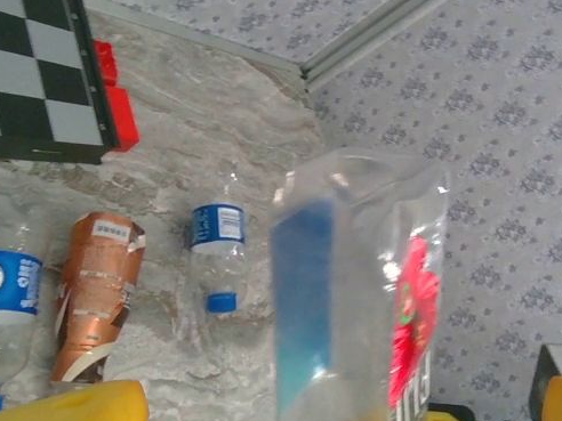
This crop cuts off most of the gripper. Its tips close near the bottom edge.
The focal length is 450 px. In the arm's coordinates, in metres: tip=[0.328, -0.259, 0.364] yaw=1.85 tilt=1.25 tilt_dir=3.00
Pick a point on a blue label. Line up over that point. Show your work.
Blue label: pixel (2, 277)
Where the gripper would land: left of the picture
Error right in the picture ≈ -0.019 m (as if seen from straight overhead; perspective puts the point's pixel right of the landing spot)
Error up in the picture ≈ 0.122 m
Picture right, in the arm's axes = (cos(yaw), sin(yaw)) = (cos(1.85), sin(1.85)) = (-0.276, 0.961)
Picture up, in the arm's axes = (-sin(yaw), cos(yaw)) = (-0.961, -0.276)
Move = error right × picture right + error up × picture up = -0.019 × (-0.276, 0.961) + 0.122 × (-0.961, -0.276) = (-0.112, -0.052) m
Goal = tip + move = (0.328, -0.259) + (-0.112, -0.052) = (0.216, -0.311) m
Distance to move = √((-0.112)² + (-0.052)²) = 0.123 m
Already lined up (within 0.02 m)? 0.123 ≥ 0.02, so no
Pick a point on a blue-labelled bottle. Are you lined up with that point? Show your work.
Blue-labelled bottle: pixel (7, 232)
Where the gripper would land: left of the picture
Error right in the picture ≈ -0.028 m (as if seen from straight overhead; perspective puts the point's pixel right of the landing spot)
Error up in the picture ≈ 0.155 m
Picture right, in the arm's axes = (cos(yaw), sin(yaw)) = (cos(1.85), sin(1.85)) = (-0.276, 0.961)
Picture up, in the arm's axes = (-sin(yaw), cos(yaw)) = (-0.961, -0.276)
Move = error right × picture right + error up × picture up = -0.028 × (-0.276, 0.961) + 0.155 × (-0.961, -0.276) = (-0.141, -0.070) m
Goal = tip + move = (0.328, -0.259) + (-0.141, -0.070) = (0.187, -0.329) m
Distance to move = √((-0.141)² + (-0.070)²) = 0.157 m
Lined up (within 0.02 m)? 0.157 ≥ 0.02, so no
